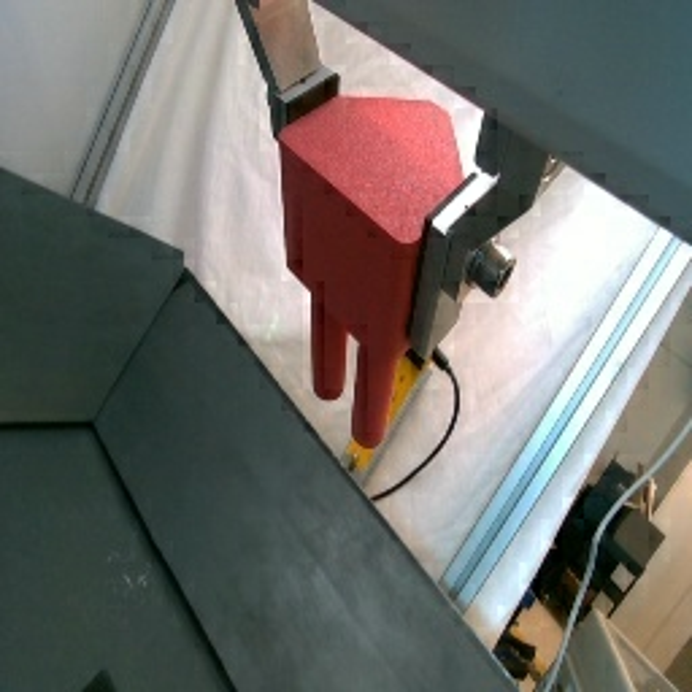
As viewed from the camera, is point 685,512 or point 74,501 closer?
point 74,501

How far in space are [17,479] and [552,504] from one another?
1.891ft

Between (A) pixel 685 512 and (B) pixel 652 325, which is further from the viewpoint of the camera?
(A) pixel 685 512

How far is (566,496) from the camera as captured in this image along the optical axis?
1.619 feet

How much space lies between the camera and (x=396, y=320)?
4.90 inches

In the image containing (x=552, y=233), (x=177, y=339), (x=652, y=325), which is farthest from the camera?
(x=177, y=339)

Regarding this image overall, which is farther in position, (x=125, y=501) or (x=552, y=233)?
(x=552, y=233)

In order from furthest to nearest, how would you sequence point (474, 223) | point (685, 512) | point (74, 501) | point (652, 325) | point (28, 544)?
point (685, 512), point (652, 325), point (74, 501), point (28, 544), point (474, 223)

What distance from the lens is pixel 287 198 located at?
0.132m

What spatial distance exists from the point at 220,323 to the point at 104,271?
15.8 cm

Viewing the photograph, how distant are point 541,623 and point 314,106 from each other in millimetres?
3741

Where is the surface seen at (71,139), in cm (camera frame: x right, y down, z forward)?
(-56.3, -33.3, 88.6)

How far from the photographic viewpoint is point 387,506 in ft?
1.943

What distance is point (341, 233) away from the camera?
12.2 centimetres

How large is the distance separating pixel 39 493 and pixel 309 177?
1.445 feet

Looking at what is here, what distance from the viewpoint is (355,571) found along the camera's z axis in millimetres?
464

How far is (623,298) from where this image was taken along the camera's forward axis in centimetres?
48.5

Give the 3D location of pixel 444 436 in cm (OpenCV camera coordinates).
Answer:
(13.9, 8.5, 55.0)

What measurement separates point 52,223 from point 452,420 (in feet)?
1.672

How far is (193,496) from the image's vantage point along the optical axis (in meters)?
0.489

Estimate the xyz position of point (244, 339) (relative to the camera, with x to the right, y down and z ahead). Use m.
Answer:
(-0.135, -0.011, 0.614)

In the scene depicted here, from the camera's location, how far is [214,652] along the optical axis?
41.8cm

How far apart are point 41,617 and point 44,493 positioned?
0.365ft
